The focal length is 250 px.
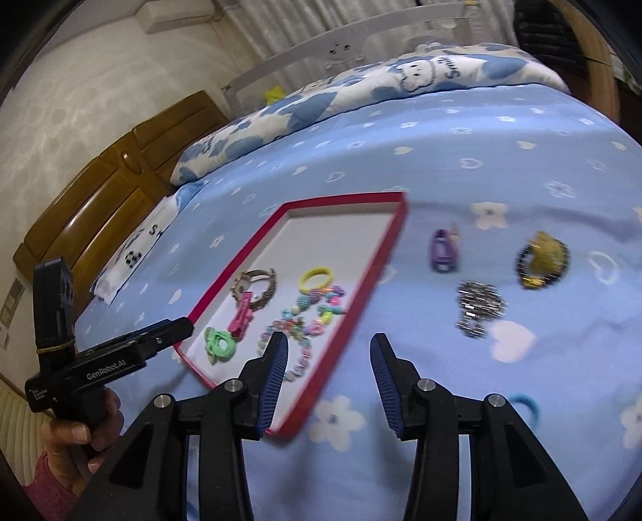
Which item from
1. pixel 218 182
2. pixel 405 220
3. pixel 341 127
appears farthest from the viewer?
pixel 218 182

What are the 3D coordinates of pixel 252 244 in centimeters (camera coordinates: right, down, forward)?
(-11.1, -4.6, 36.3)

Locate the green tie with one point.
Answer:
(220, 346)

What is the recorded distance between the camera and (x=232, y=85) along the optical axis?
137.1cm

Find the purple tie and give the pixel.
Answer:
(443, 251)

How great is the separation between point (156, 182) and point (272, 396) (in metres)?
1.54

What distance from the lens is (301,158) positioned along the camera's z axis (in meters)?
0.61

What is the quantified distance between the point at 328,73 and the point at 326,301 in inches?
63.42

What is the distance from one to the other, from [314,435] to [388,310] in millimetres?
121

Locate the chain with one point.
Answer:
[478, 305]

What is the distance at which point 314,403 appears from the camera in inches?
6.74

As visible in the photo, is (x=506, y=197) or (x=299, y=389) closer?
(x=299, y=389)

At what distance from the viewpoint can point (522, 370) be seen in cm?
11.9

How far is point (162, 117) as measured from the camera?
1110mm

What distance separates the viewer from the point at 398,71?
0.67 meters

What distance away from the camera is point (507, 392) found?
0.380 feet

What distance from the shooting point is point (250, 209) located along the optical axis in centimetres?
52.1

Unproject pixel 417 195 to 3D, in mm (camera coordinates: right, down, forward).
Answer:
(125, -108, 307)

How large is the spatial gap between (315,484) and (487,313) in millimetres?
182

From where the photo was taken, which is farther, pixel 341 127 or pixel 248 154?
pixel 248 154
